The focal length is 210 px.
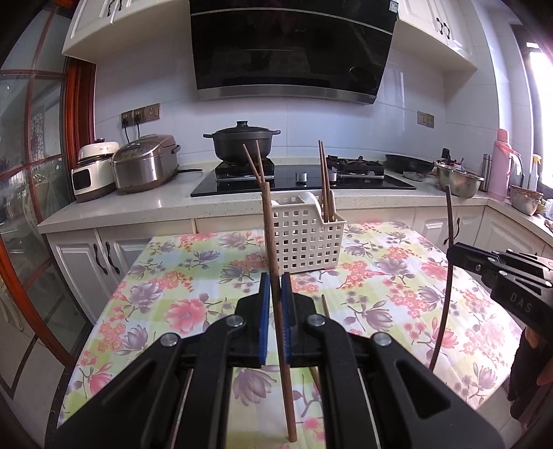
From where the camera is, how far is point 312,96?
902mm

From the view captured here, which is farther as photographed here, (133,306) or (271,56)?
(271,56)

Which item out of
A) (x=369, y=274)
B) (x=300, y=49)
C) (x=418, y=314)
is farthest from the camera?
(x=300, y=49)

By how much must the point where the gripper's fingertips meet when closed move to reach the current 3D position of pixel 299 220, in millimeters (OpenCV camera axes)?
(41, -46, 232)

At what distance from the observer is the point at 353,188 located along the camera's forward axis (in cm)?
63.9

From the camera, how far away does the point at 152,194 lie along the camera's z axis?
2.149ft

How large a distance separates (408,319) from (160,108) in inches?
50.74

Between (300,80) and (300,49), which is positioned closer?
(300,49)

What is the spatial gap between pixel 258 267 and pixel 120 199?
0.62 meters

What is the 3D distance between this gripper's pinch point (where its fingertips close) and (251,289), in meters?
0.26

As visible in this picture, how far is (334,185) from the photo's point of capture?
662mm

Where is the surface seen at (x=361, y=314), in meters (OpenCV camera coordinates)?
(0.139, 0.141, 0.308)

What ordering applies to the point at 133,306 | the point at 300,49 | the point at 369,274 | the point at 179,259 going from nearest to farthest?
the point at 133,306 → the point at 369,274 → the point at 179,259 → the point at 300,49

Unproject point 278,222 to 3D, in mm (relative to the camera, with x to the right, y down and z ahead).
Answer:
(5, -7, 358)

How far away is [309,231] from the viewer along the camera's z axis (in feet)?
1.23

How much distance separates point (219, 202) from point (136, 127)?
0.87 metres

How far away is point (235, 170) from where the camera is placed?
73.3 cm

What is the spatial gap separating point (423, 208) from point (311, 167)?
21.27 inches

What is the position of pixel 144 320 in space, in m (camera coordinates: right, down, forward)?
(-0.223, 0.159, 0.289)

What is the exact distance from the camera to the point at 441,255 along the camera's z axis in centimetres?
44.0

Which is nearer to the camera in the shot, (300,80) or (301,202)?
(301,202)

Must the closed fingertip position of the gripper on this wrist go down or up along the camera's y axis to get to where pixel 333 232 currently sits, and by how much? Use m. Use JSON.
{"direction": "up", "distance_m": 0.025}

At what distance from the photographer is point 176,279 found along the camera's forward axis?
0.40 metres

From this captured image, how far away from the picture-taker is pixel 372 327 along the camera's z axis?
0.28 m

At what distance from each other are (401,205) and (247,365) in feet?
2.28

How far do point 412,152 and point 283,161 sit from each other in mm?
888

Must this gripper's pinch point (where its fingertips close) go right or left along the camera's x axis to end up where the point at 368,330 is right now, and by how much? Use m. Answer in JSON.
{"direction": "right", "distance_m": 0.142}
